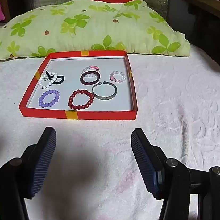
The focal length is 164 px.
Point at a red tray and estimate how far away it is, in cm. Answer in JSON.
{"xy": [78, 114], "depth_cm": 34.0}
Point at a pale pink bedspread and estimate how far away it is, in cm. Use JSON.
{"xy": [182, 126], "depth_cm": 32.1}
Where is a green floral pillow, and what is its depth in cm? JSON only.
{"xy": [84, 30], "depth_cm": 55.9}
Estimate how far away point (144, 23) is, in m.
0.558
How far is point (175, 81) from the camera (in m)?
0.449
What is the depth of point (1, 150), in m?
0.295
